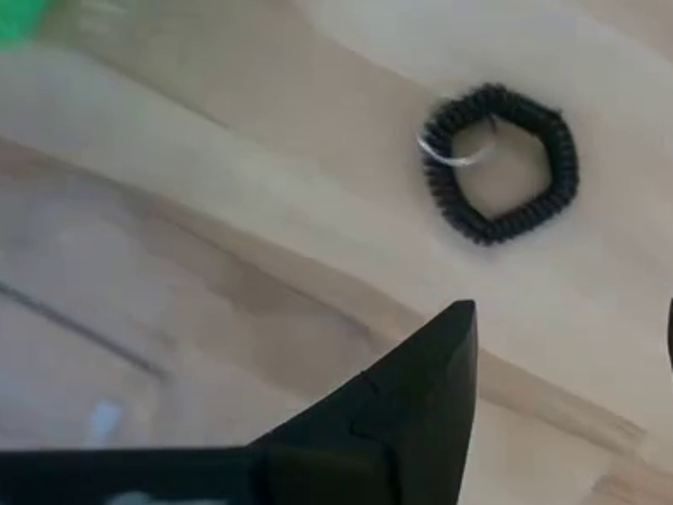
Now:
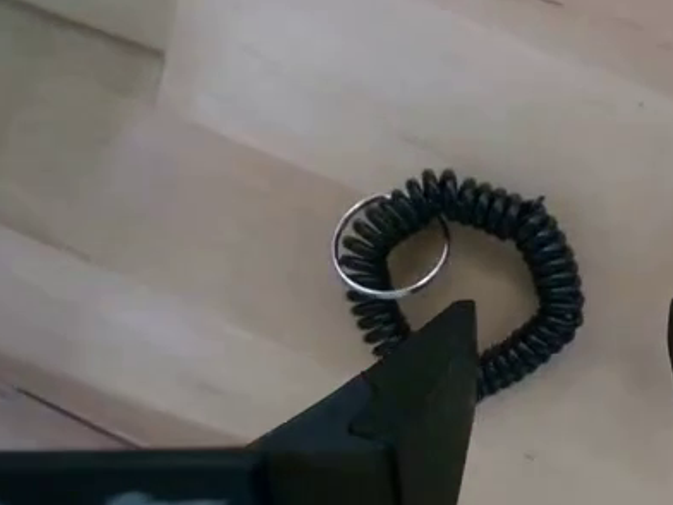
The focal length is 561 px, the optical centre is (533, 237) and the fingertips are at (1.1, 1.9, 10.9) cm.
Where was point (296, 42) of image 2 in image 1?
out of view
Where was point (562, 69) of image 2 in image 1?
[584, 22]
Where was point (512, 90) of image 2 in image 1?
[549, 32]
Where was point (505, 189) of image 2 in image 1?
[537, 101]
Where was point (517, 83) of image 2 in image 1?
[553, 28]
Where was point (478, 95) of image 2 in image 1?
[524, 32]
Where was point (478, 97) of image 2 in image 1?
[524, 34]
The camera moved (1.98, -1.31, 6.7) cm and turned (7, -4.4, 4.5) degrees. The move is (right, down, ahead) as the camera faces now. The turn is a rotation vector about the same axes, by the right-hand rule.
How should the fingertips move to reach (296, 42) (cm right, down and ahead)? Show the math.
Same point in image 1: out of view, so can't triangulate
Depth by eye ≈ 12.8 cm
Right of the camera = (x - centre x) · depth / focal length = (296 - 533) · 12.8 / 561 = -5.4 cm
Down from the camera = (y - centre y) · depth / focal length = (42 - 237) · 12.8 / 561 = -4.4 cm
Offset = (right, down, depth) - fingertips = (-5.4, -4.4, 12.8) - (1.1, 1.9, 10.9) = (-6.5, -6.3, 1.9) cm
Between the fingers? no
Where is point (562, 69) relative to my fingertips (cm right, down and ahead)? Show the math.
Same point in image 1: (584, 22)
Lens distortion: small
Corrected for the turn = (584, 22) rotated by (-7, 4.4, -4.5) degrees = (611, 91)
Disparity in x = 611 - 562 = 49 px
Pixels from centre = 611 - 533 = 78 px
Depth = (focal length · move right - pixels from centre · move ahead) / disparity = (561 · 1.98 - 78 · 6.7) / 49 = (1110.78 - 522.6) / 49 = 588.18 / 49 = 12.0 cm
Right of the camera = (x - centre x) · depth / focal length = (562 - 533) · 12.0 / 561 = 0.6 cm
Down from the camera = (y - centre y) · depth / focal length = (69 - 237) · 12.0 / 561 = -3.6 cm
Offset = (right, down, depth) - fingertips = (0.6, -3.6, 12.0) - (1.1, 1.9, 10.9) = (-0.5, -5.5, 1.1) cm
Between the fingers? no
